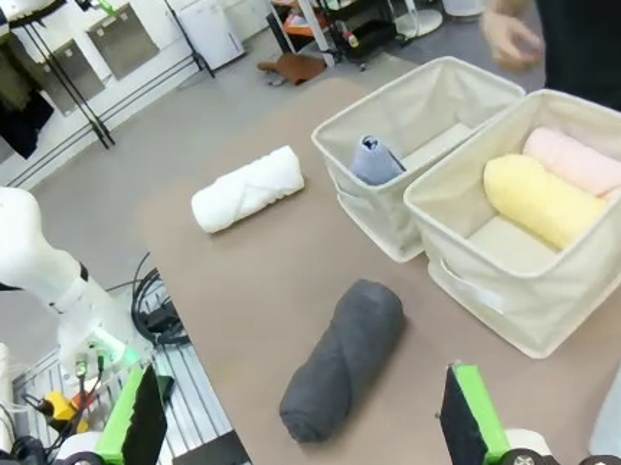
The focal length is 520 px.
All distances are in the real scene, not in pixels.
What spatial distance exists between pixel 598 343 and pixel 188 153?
9.881 ft

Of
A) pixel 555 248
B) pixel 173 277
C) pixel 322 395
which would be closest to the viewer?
pixel 322 395

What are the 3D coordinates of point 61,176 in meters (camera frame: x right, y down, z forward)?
(-2.031, -0.463, 3.937)

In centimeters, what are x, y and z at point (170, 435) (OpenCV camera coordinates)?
(-24.7, 36.2, 86.3)

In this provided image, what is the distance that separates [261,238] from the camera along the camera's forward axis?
912 millimetres

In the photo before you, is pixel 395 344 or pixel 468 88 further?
pixel 468 88

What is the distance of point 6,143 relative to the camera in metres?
3.686

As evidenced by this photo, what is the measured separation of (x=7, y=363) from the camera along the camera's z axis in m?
1.107

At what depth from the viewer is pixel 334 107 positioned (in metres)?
1.141

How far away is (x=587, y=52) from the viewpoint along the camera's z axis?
27.18 inches

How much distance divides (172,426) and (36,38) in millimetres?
3754

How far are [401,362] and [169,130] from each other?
335.7 centimetres

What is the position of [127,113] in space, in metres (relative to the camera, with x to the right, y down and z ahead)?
(-1.550, -1.021, 4.199)

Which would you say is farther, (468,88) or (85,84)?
(85,84)

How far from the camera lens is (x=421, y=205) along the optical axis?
64.9 cm

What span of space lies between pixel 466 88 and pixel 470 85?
1.6cm

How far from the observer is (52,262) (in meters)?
0.902

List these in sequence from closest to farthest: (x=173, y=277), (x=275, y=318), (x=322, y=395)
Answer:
(x=322, y=395), (x=275, y=318), (x=173, y=277)

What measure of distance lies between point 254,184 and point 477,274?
495mm

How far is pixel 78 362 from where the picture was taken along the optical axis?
991 mm

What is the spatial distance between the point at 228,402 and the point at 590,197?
545 mm

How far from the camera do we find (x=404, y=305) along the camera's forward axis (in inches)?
27.07

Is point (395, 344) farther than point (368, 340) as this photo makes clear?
Yes
